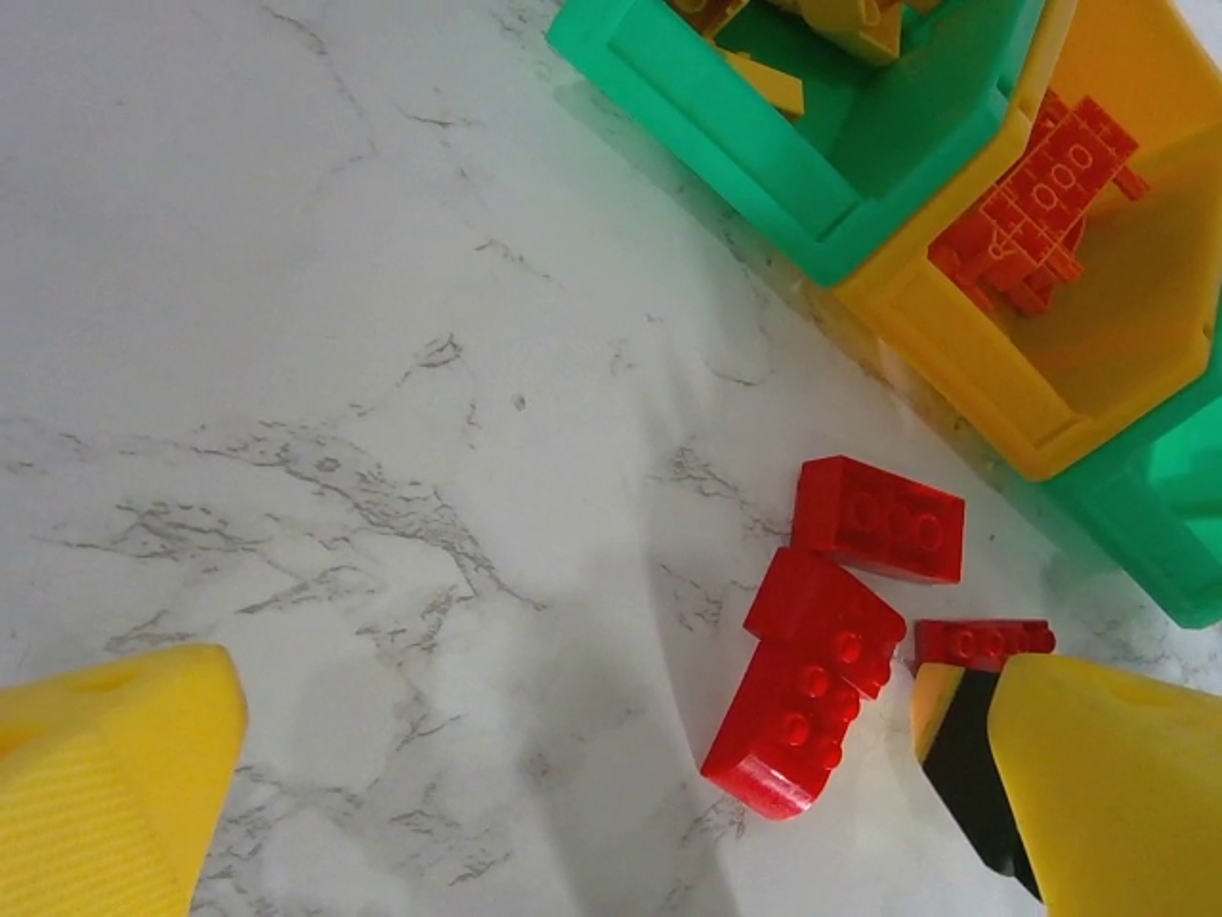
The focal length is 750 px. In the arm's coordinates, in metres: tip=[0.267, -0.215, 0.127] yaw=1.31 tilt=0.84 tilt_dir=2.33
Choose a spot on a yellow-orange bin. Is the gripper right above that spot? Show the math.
Yellow-orange bin: pixel (1054, 383)
Spot straight below the gripper: (392, 633)
Offset right in the image ≈ 0.246 m
Offset up in the image ≈ 0.096 m
Image right, in the arm's axes = (cos(yaw), sin(yaw)) = (cos(1.31), sin(1.31)) = (0.258, 0.966)
Image up, in the arm's axes = (-sin(yaw), cos(yaw)) = (-0.966, 0.258)
Move = offset right · image right + offset up · image up = 0.246 · (0.258, 0.966) + 0.096 · (-0.966, 0.258) = (-0.029, 0.262) m
Goal = tip + move = (0.267, -0.215) + (-0.029, 0.262) = (0.238, 0.047) m
Length of the move = √((-0.029)² + 0.262²) = 0.264 m
Lined up (within 0.02 m)? 0.264 ≥ 0.02, so no
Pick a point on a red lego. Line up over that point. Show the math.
Red lego: pixel (867, 516)
Spot straight below the gripper: (392, 633)
Offset right in the image ≈ 0.150 m
Offset up in the image ≈ 0.038 m
Image right, in the arm's axes = (cos(yaw), sin(yaw)) = (cos(1.31), sin(1.31)) = (0.258, 0.966)
Image up, in the arm's axes = (-sin(yaw), cos(yaw)) = (-0.966, 0.258)
Move = offset right · image right + offset up · image up = 0.150 · (0.258, 0.966) + 0.038 · (-0.966, 0.258) = (0.002, 0.155) m
Goal = tip + move = (0.267, -0.215) + (0.002, 0.155) = (0.269, -0.060) m
Length of the move = √(0.002² + 0.155²) = 0.155 m
Lined up to begin with (within 0.02 m)? 0.155 ≥ 0.02, so no
